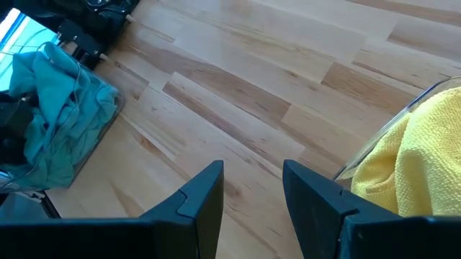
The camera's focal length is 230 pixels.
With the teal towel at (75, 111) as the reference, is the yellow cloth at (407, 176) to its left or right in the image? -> right
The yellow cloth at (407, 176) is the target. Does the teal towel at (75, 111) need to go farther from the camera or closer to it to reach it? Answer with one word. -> closer
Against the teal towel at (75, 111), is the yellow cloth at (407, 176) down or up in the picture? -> down
